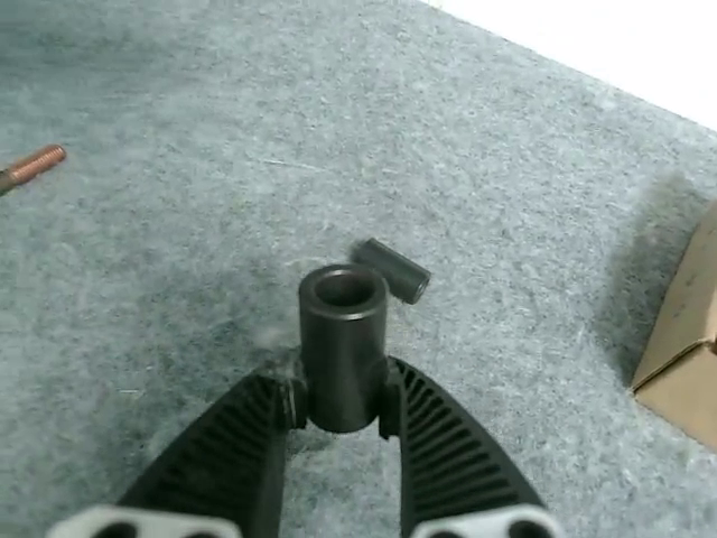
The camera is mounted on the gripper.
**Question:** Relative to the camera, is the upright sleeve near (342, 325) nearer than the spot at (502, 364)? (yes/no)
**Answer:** Yes.

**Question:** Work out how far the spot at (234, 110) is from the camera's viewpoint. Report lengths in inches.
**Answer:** 12.1 inches.

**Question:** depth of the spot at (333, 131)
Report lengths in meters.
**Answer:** 0.310 meters.

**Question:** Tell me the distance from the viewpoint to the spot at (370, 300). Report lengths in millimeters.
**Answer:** 97 millimeters.

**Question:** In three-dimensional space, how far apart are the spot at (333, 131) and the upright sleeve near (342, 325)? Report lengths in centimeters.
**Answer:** 23.6 centimeters.

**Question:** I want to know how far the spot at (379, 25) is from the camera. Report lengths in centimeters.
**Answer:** 39.8 centimeters.

